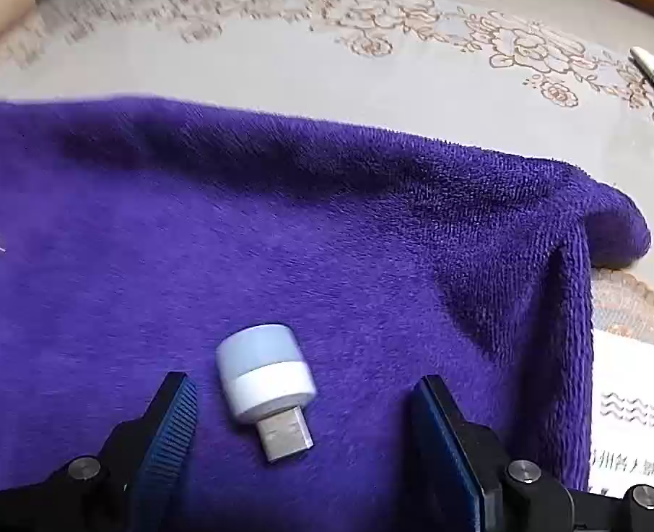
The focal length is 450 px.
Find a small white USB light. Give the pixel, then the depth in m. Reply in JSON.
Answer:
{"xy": [265, 383], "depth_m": 0.108}

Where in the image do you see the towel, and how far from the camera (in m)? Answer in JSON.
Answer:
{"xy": [295, 225], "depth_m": 0.158}

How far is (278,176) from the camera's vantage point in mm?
155

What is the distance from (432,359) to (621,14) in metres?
1.86

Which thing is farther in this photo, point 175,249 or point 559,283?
point 175,249

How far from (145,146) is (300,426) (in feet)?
0.39

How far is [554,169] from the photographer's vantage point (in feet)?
0.42

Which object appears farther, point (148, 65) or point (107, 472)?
point (148, 65)

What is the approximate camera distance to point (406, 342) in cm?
13.6

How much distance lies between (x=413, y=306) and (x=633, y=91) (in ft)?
0.77

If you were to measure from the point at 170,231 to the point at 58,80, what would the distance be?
183mm

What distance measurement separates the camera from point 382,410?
4.93 inches

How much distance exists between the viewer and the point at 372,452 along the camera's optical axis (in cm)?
11.9

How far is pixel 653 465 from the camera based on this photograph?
0.11 m

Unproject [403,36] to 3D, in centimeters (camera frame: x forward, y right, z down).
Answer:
(24.5, 4.8, -14.0)

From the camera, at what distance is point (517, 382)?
4.78 inches

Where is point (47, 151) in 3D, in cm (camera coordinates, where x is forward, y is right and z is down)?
(17.1, -12.8, -5.3)

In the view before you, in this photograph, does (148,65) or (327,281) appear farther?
(148,65)

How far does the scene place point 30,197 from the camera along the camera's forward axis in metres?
0.17
